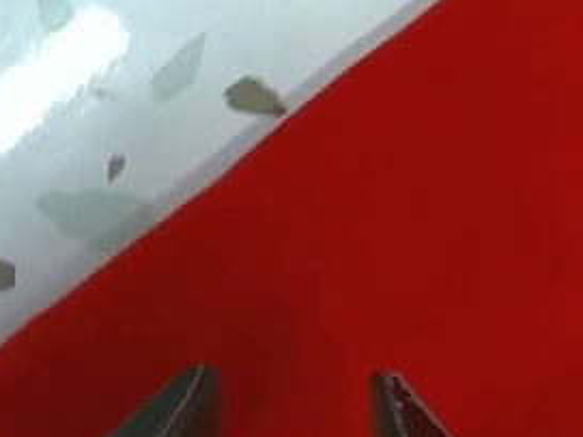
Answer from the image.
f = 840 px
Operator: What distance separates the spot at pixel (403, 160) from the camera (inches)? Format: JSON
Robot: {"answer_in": 6.9}
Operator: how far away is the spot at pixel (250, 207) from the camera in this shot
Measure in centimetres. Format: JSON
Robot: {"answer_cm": 17.4}
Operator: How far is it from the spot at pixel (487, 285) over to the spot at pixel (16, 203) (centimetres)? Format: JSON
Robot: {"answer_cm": 10.0}
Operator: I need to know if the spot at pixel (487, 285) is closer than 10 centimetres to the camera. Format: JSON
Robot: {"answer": false}
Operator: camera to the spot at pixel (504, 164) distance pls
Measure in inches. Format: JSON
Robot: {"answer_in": 7.0}
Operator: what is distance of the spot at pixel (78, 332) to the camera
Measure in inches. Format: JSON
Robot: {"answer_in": 7.0}
